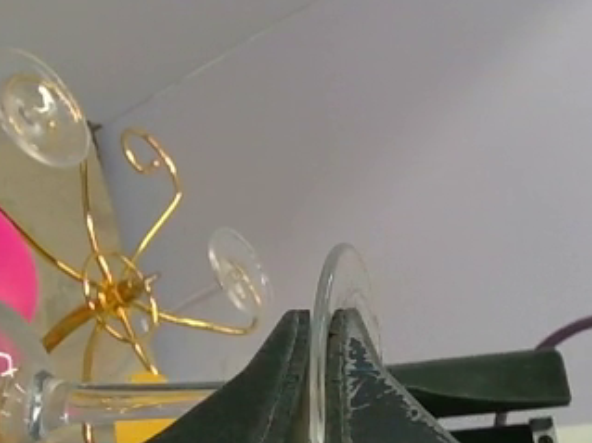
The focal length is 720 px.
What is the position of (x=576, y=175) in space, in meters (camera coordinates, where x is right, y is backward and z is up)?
(0.343, -0.856, 0.057)

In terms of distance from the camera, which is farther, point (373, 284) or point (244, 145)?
point (244, 145)

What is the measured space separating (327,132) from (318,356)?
0.893 metres

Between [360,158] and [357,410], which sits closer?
[357,410]

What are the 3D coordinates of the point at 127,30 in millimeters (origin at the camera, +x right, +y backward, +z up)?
(-220, -963, 251)

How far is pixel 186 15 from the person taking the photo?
3.192ft

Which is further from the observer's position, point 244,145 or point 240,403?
point 244,145

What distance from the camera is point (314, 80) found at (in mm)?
1014

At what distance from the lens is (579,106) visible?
0.864 m

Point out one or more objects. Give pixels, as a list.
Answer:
- wine glass rack [119,290]

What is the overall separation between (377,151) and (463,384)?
72.8cm

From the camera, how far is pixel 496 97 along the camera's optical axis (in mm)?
908

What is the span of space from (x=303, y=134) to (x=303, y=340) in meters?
0.898

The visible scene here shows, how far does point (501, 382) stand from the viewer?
25.6 centimetres

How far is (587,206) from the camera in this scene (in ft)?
2.776

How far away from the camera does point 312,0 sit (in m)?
1.030

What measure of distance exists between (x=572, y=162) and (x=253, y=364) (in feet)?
2.727

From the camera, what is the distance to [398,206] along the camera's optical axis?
3.085 ft
